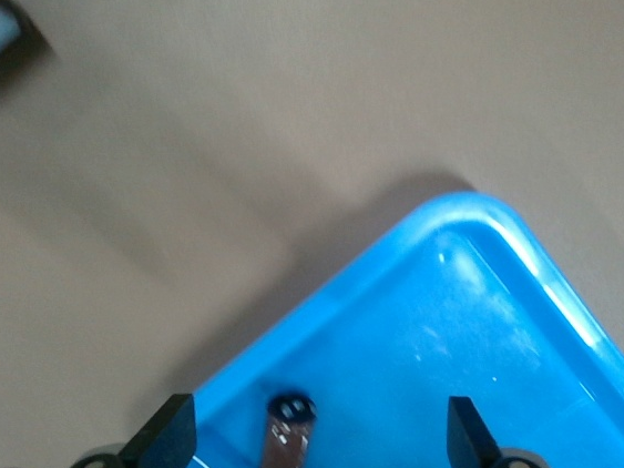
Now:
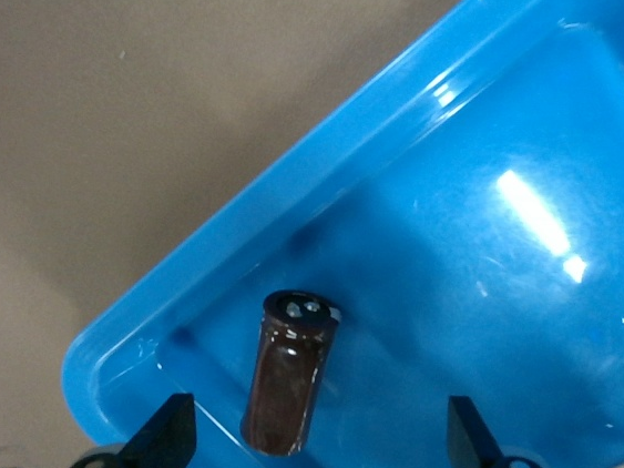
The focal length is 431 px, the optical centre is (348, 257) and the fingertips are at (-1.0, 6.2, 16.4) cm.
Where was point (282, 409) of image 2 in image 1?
out of view
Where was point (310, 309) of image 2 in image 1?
[297, 409]
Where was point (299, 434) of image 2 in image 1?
out of view
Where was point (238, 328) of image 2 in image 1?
[246, 423]
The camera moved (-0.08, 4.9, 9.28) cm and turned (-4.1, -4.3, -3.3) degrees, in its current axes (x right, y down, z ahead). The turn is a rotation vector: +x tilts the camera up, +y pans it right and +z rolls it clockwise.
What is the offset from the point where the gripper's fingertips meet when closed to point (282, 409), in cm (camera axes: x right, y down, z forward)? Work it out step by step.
Same point in image 1: out of view, so can't triangulate
Estimated depth ≈ 16.2 cm
Right of the camera = (x - centre x) * depth / focal length = (282 - 348) * 16.2 / 431 = -2.5 cm
Down from the camera = (y - centre y) * depth / focal length = (409 - 257) * 16.2 / 431 = 5.7 cm
Offset = (right, down, depth) - fingertips = (-2.5, 5.7, 16.2) - (-1.0, 6.2, 16.4) = (-1.5, -0.5, -0.2) cm
Would closing now pinch that exact spot? yes
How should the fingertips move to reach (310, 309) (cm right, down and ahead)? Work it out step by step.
Same point in image 1: (297, 409)
Lens distortion: small
Corrected for the turn = (297, 409) rotated by (4.1, 4.3, 3.3) degrees = (323, 372)
Parallax in y = 372 - 309 = 63 px
Pixels from centre = 372 - 257 = 115 px
Depth = (focal length * move down - pixels from centre * move ahead) / parallax = (431 * 4.9 - 115 * 9.28) / 63 = (2111.9 - 1067.2) / 63 = 1044.7 / 63 = 16.6 cm
Right of the camera = (x - centre x) * depth / focal length = (310 - 348) * 16.6 / 431 = -1.5 cm
Down from the camera = (y - centre y) * depth / focal length = (309 - 257) * 16.6 / 431 = 2.0 cm
Offset = (right, down, depth) - fingertips = (-1.5, 2.0, 16.6) - (-1.0, 6.2, 16.4) = (-0.5, -4.2, 0.2) cm
Would closing now pinch that exact spot? no
